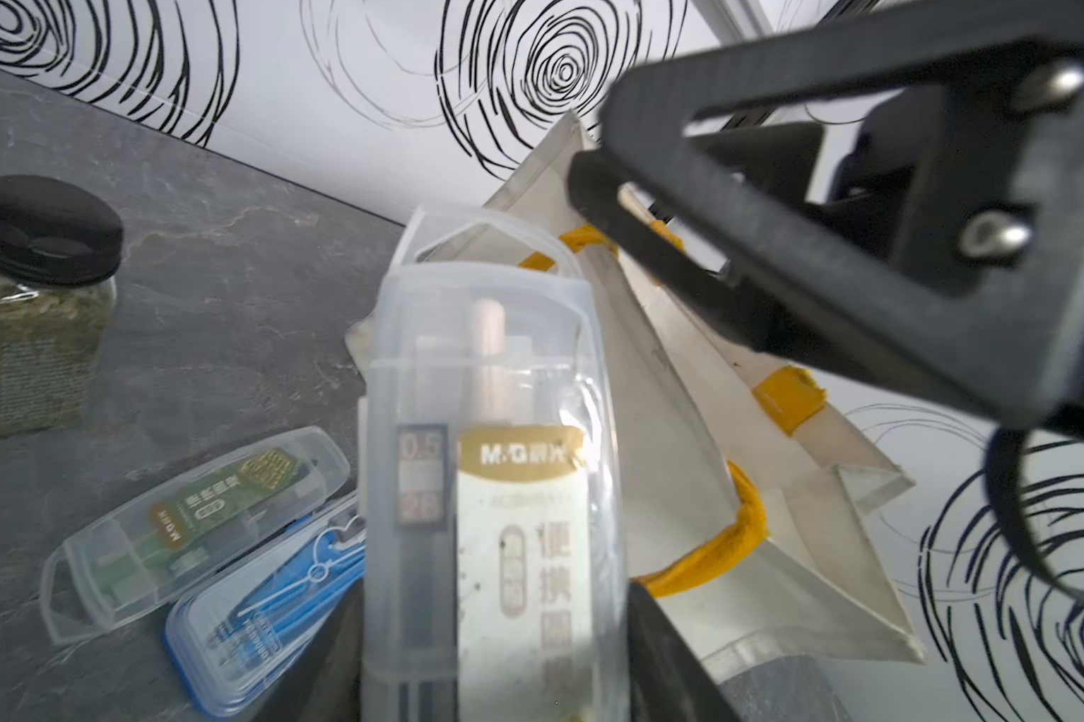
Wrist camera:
Query: Do you know how wide the green-labelled case seen at column 206, row 523 is (centimeters)? Leave out the unit.
Result: 4.5
Query: For this image, determine the depth of the blue case seen at column 266, row 619. (in centimeters) Leave out the unit.
Result: 21.1
Query: What's the spatial distance between the green-labelled case seen at column 206, row 523 and the blue case seen at column 266, row 619 (centimeters)? Leave out the unit.
Result: 4.9
